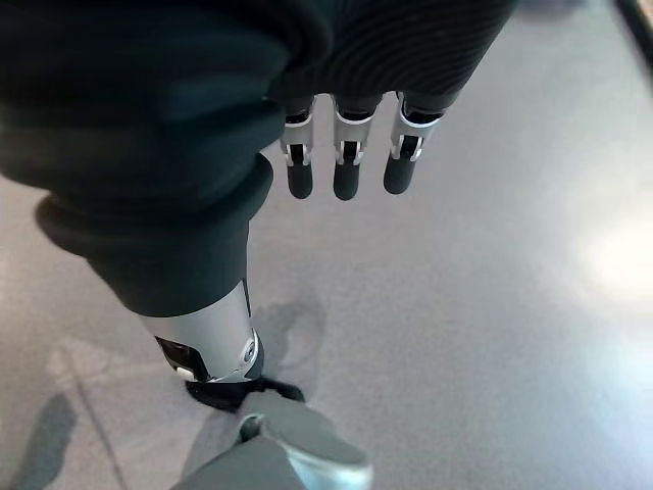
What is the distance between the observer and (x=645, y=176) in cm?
81.2

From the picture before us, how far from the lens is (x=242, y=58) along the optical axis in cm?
6.4

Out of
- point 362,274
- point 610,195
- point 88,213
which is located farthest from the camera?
point 610,195

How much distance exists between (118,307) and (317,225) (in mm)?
385

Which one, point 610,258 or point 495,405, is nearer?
point 495,405

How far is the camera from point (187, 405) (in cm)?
52.2

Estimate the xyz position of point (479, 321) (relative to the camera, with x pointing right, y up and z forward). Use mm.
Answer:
(327, -115, 632)

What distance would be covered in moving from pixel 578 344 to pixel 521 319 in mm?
125

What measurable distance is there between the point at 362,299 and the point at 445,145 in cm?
42.7

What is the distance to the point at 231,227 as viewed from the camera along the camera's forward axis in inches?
3.54

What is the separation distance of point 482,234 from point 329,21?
723 millimetres

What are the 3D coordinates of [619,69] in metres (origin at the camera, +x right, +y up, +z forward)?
(0.906, 0.567, 0.927)

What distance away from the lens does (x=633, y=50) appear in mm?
967

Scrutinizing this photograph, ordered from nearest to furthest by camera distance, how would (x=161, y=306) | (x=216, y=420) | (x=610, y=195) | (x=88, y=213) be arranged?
(x=88, y=213) → (x=161, y=306) → (x=216, y=420) → (x=610, y=195)

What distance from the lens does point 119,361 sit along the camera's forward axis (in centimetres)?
52.6

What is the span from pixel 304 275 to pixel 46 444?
1.562ft

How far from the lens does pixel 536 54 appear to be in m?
0.890

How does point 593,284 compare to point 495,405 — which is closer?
point 495,405

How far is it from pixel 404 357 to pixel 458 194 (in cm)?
38.0

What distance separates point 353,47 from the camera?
0.256 feet

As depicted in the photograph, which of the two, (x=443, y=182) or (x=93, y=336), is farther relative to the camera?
(x=443, y=182)

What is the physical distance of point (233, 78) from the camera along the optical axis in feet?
0.216

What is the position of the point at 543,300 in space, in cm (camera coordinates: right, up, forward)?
(47.5, -7.9, 66.4)
